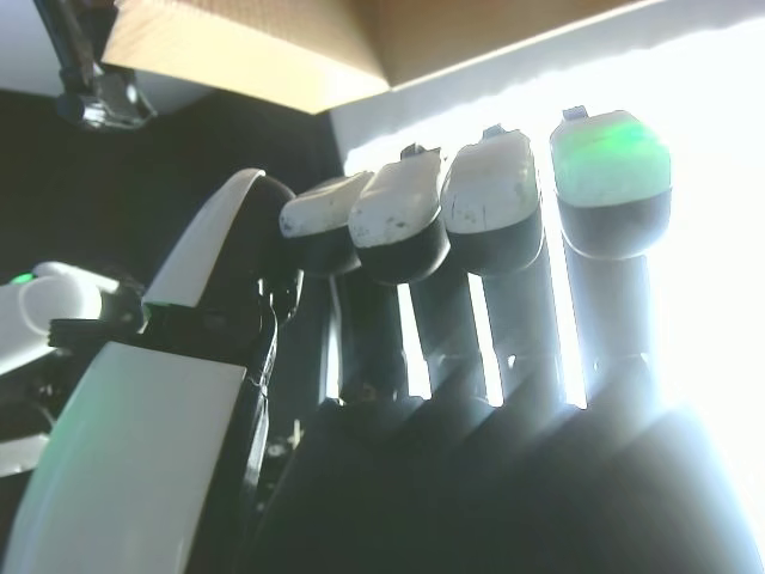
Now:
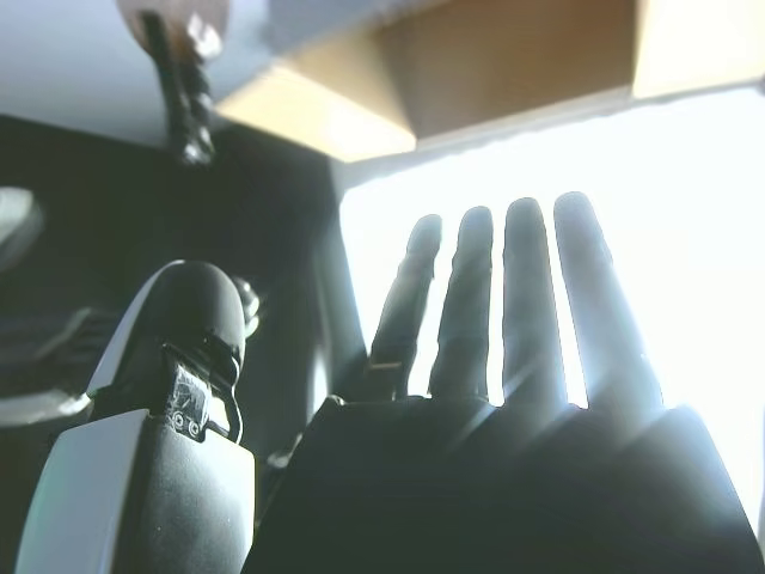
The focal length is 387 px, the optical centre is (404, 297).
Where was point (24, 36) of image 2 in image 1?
out of view
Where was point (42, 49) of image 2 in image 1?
out of view
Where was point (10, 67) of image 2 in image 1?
out of view
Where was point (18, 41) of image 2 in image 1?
out of view
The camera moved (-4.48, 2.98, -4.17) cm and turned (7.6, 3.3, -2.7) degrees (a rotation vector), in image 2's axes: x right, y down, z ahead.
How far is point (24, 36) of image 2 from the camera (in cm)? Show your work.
In image 1: out of view, so can't triangulate
Depth ≈ 29.4 cm
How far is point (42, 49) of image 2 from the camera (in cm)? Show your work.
In image 1: out of view, so can't triangulate
Depth ≈ 31.1 cm
